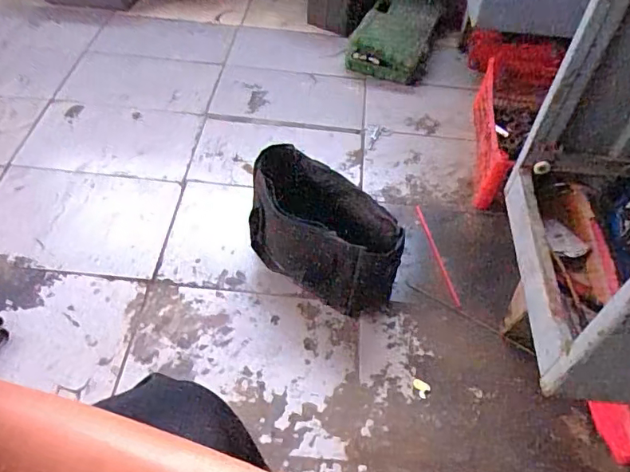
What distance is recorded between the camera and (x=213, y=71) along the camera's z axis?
143.7 centimetres

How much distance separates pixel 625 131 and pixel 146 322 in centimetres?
85.4

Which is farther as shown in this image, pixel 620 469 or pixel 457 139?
pixel 457 139

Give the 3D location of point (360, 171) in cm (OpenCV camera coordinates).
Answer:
(10.7, -14.9, 119.9)

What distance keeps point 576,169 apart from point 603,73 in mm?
168

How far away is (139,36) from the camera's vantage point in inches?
56.74

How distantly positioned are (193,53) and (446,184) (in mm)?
790

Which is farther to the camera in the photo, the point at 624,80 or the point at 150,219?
the point at 150,219

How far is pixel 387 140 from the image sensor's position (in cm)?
132.1

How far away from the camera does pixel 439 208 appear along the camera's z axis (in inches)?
46.94

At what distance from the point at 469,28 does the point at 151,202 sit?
100.2 cm

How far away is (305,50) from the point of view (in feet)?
4.737

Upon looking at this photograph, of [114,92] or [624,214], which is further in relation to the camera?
[114,92]

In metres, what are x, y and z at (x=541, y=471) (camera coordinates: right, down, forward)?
(0.359, 0.373, 0.817)

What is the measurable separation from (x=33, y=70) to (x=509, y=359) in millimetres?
1329

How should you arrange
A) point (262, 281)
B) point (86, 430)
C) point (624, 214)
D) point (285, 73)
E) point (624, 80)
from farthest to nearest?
1. point (285, 73)
2. point (262, 281)
3. point (624, 214)
4. point (624, 80)
5. point (86, 430)

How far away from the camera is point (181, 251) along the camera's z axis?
104.0 cm

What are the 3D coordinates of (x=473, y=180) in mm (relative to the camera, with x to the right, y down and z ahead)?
(371, -130, 1208)

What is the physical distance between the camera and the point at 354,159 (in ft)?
4.006

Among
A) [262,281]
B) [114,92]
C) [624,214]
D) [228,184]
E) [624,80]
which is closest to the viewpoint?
[624,80]

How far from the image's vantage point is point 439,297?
101.6cm

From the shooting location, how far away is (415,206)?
114.1cm

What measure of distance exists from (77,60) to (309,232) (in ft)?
2.901
